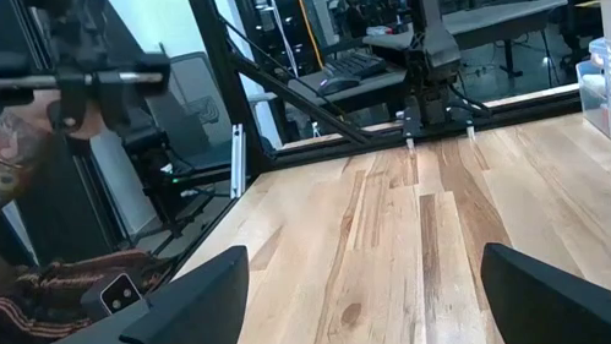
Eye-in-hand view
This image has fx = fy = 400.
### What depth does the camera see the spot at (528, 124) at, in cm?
Roughly 65.7 centimetres.

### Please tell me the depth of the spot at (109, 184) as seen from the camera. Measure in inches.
Close to 90.6 inches.

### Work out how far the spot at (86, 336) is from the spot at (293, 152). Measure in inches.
About 31.5 inches apart.

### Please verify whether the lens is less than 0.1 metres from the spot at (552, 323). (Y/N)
Y

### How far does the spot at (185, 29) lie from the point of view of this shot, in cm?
Depth: 283.0 centimetres.

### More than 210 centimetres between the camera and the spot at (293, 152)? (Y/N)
N

